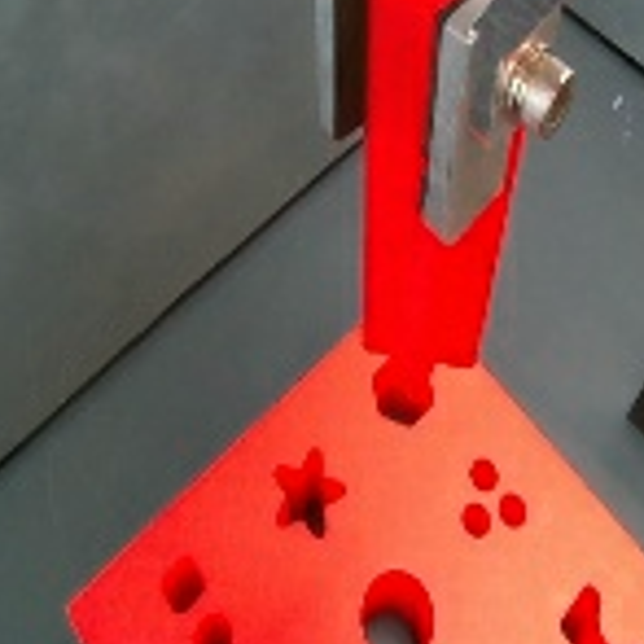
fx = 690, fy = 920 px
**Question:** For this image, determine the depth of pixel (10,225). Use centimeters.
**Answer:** About 41.1 cm.

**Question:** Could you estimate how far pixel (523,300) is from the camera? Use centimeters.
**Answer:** About 47.7 cm.

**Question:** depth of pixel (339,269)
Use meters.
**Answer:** About 0.486 m.

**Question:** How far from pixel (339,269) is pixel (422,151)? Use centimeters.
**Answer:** About 34.7 cm.

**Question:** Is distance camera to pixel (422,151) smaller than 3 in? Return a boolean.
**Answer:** False

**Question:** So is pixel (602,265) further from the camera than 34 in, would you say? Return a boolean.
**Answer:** False

